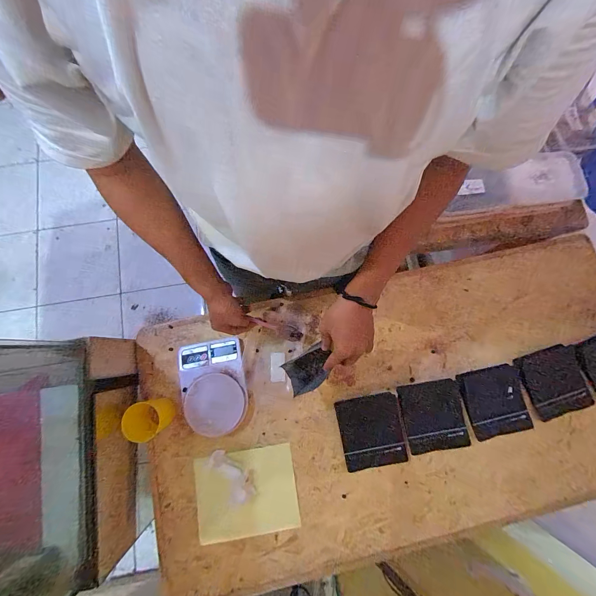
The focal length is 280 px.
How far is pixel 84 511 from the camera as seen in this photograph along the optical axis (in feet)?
1.53

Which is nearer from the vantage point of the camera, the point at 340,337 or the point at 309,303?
the point at 340,337

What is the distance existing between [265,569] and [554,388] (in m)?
0.76

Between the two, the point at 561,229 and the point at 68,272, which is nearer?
the point at 561,229

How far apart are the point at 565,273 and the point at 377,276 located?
2.099 ft

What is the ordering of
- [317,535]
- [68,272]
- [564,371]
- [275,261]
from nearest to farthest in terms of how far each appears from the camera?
[275,261]
[317,535]
[564,371]
[68,272]

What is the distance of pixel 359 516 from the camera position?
1.960 feet

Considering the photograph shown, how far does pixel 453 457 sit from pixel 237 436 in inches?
18.71

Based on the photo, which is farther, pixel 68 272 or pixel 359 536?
pixel 68 272

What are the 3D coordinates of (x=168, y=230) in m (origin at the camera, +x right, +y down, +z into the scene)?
(-0.204, -0.107, 0.442)

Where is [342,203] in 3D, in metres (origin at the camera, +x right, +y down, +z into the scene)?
(0.045, -0.096, 0.284)

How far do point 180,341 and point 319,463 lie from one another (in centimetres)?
41.8

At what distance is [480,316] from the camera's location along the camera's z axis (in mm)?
686

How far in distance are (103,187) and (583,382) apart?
102.0 cm

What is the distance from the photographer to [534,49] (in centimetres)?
17.6

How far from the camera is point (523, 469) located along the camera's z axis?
2.019 ft

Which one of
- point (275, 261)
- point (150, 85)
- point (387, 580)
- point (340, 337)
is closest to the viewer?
point (150, 85)

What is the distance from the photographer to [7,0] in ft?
0.46

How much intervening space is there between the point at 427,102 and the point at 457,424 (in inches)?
26.05

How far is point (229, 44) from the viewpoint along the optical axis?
6.07 inches

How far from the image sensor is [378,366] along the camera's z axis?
659 mm

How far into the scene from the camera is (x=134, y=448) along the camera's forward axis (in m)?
0.66

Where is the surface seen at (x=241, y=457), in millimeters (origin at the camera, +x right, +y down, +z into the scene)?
(-122, 345, 607)
